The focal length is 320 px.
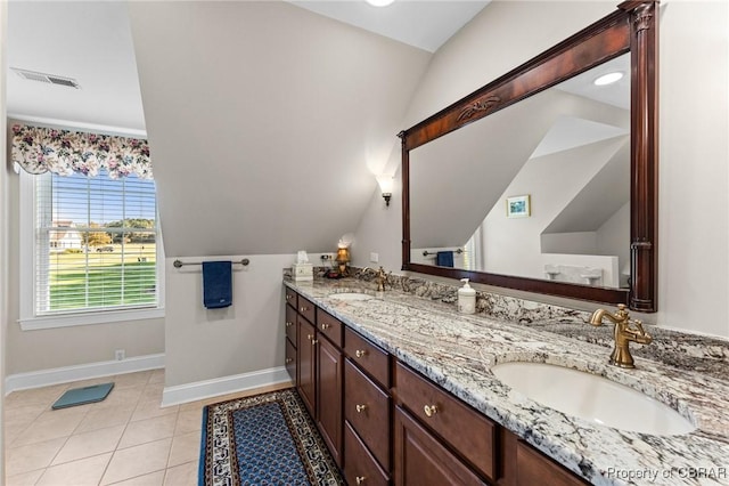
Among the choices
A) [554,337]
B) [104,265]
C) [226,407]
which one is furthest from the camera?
[104,265]

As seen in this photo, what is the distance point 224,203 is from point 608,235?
2357 millimetres

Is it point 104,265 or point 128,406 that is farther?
point 104,265

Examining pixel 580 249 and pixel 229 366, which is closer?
pixel 580 249

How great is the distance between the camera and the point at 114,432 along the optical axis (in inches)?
87.0

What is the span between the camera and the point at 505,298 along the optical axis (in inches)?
59.1

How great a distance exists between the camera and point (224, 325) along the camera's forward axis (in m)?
2.79

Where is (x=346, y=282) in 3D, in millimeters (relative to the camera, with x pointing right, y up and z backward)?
(-154, -342, -2764)

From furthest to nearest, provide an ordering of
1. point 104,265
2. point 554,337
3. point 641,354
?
1. point 104,265
2. point 554,337
3. point 641,354

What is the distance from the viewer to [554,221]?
1.36m

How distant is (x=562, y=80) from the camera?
1.28 meters

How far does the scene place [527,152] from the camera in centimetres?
146

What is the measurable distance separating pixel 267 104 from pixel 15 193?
265cm

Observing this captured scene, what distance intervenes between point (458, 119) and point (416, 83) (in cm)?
53

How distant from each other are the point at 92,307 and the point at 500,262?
3.76 meters

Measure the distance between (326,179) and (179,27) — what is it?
1273 millimetres

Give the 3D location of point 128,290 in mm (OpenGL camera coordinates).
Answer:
(-2447, -489, -3287)

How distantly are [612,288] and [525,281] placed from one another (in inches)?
13.5

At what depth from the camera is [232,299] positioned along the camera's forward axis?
2771mm

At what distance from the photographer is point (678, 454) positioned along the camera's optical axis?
1.83 feet

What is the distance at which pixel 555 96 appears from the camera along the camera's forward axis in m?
1.33

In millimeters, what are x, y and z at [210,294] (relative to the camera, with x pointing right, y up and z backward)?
(-1275, -428, -2623)

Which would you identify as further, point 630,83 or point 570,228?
point 570,228
